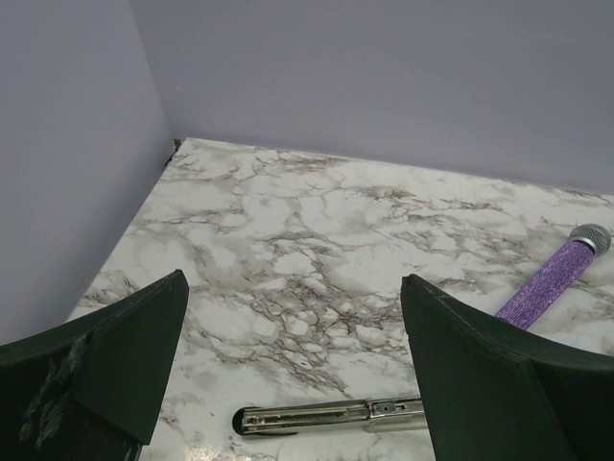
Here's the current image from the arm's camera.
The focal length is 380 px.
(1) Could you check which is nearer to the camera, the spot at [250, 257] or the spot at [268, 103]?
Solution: spot at [250, 257]
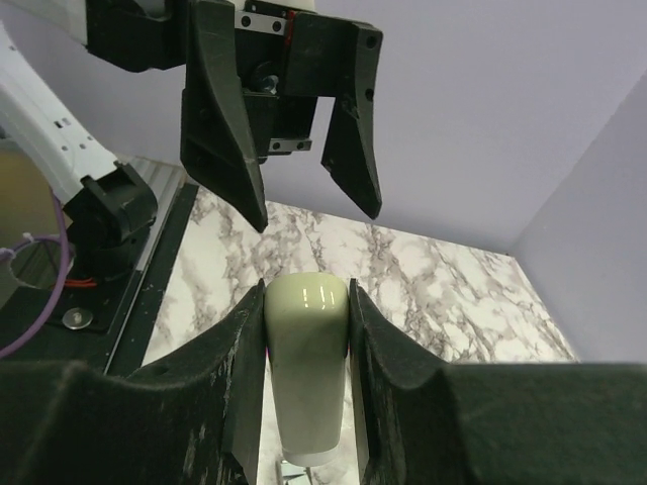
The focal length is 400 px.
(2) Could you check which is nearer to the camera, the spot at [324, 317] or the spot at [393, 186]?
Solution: spot at [324, 317]
